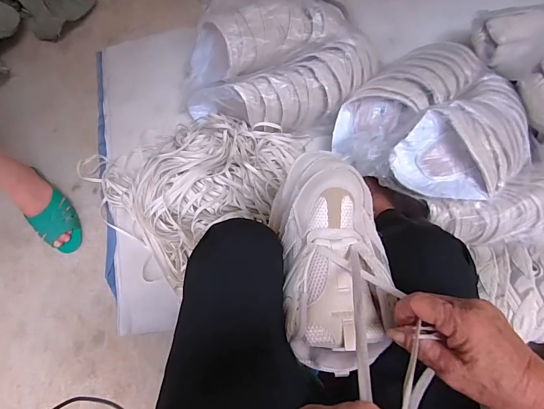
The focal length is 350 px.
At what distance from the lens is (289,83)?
0.737 m

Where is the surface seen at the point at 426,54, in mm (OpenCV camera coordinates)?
(336, -332, 804)

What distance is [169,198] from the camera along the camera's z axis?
0.692 meters

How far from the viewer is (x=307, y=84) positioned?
754mm

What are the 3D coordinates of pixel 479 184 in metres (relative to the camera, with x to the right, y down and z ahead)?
(0.378, -0.038, 0.677)

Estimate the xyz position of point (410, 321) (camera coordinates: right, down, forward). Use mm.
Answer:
(119, 101, 316)

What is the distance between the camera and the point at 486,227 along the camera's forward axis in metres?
0.691

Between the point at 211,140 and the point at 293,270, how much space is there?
1.443ft

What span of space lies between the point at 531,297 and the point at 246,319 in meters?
0.593

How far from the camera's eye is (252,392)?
0.341 m

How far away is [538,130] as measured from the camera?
2.608ft

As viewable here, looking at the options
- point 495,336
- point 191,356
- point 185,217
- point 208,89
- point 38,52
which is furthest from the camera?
point 38,52

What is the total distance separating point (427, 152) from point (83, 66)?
870 mm

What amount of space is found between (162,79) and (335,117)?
0.455 m

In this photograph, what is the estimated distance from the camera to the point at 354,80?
0.804 metres

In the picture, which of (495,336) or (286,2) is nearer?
(495,336)

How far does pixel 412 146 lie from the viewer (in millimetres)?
687

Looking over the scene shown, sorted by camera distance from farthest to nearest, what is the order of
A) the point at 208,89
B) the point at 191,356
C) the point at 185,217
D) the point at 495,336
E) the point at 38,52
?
the point at 38,52, the point at 208,89, the point at 185,217, the point at 191,356, the point at 495,336

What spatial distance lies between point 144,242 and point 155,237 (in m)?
0.042

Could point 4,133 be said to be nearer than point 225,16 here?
No

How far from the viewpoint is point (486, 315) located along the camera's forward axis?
0.922 feet

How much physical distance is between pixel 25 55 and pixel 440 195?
107.3 centimetres
